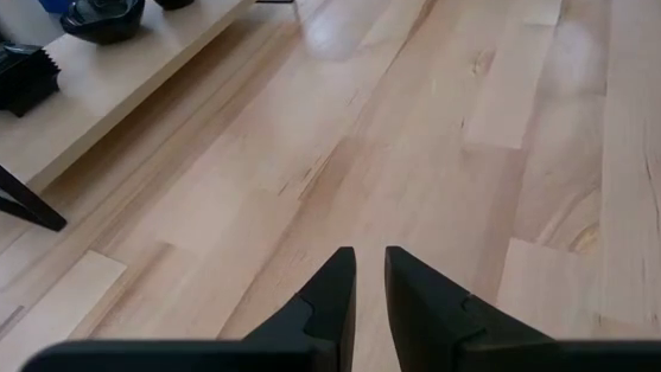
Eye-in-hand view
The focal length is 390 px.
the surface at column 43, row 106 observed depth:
35.1 centimetres.
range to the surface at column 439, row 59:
37.7 centimetres.
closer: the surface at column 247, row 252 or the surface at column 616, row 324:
The surface at column 616, row 324.
